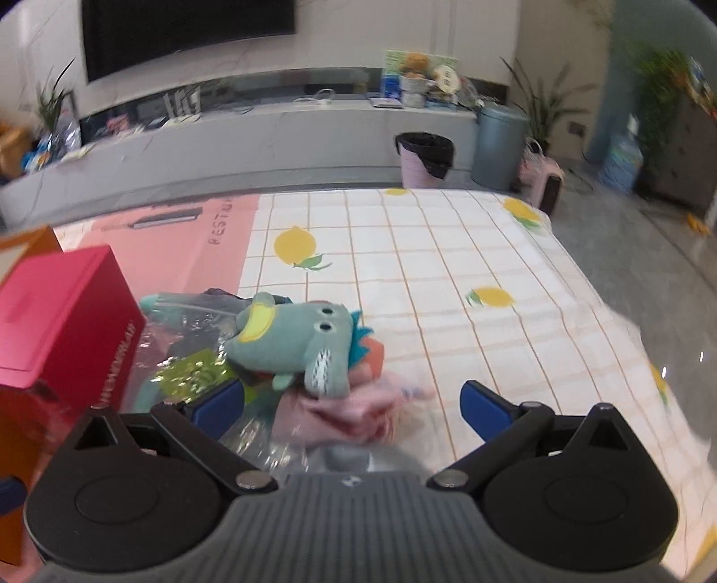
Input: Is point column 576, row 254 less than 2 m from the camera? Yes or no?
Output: Yes
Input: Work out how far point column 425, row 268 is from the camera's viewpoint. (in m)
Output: 0.33 m
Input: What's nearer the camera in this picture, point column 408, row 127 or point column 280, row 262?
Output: Point column 280, row 262
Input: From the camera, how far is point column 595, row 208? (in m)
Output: 1.38 m
